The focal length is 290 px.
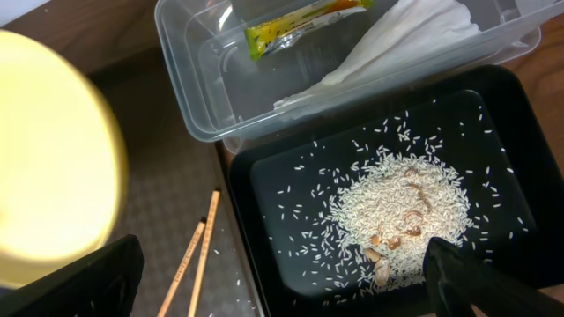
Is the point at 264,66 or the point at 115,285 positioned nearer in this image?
the point at 115,285

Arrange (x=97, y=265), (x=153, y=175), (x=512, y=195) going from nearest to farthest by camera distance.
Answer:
(x=97, y=265), (x=512, y=195), (x=153, y=175)

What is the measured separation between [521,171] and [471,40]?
132 millimetres

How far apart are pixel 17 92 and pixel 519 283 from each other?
31.8 cm

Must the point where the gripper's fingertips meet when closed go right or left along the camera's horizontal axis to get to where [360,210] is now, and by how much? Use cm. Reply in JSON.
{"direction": "right", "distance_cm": 8.3}

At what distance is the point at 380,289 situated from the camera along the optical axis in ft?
0.93

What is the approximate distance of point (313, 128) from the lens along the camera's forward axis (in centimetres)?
29.9

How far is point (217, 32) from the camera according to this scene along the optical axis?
12.63 inches

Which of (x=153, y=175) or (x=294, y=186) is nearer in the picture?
(x=294, y=186)

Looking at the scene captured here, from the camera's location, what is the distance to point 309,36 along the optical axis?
0.31 m

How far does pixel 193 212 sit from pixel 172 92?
0.473 feet

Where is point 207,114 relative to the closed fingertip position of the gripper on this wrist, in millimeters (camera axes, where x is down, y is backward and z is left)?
(-73, -154, 62)

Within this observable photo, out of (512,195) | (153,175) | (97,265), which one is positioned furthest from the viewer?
(153,175)

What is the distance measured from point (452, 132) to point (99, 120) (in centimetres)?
31.5

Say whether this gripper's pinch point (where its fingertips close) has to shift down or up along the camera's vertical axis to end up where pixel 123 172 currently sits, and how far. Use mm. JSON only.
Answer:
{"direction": "up", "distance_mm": 23}

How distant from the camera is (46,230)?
24.6cm

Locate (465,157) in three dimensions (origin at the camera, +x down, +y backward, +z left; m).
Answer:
(0.000, -0.278, -0.182)

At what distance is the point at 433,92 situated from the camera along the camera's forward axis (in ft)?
0.93

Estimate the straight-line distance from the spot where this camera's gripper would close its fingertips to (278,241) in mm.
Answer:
218

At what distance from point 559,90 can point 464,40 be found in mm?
125

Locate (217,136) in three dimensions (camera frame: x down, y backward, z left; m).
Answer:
(-0.016, -0.225, 0.049)

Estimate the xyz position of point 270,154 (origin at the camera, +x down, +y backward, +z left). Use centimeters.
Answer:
(-0.3, -31.1, 0.9)

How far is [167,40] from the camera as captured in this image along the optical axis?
23.4 cm

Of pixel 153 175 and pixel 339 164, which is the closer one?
pixel 339 164

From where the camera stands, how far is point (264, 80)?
0.32m

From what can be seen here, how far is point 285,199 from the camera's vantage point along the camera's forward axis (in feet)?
1.01

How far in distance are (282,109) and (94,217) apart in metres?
0.18
